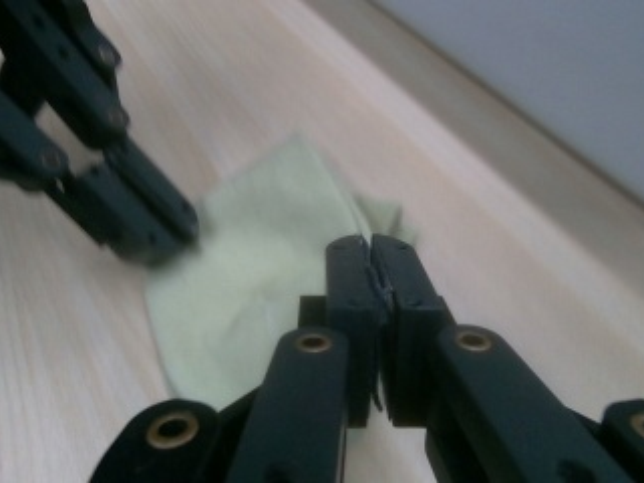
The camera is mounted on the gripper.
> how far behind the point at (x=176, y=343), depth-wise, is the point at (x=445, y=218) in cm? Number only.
2.4
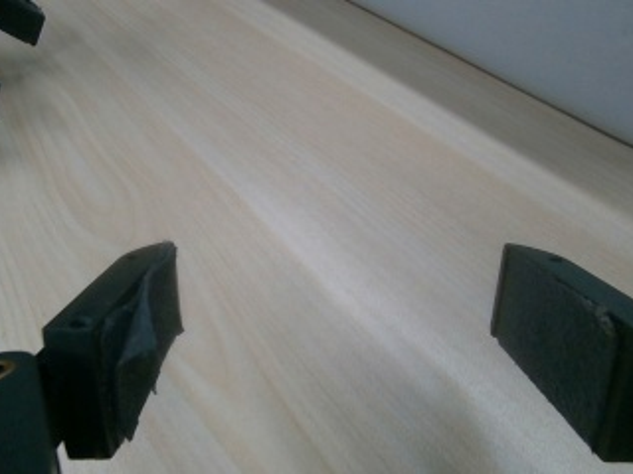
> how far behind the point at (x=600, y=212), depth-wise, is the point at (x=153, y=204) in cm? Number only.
2.8
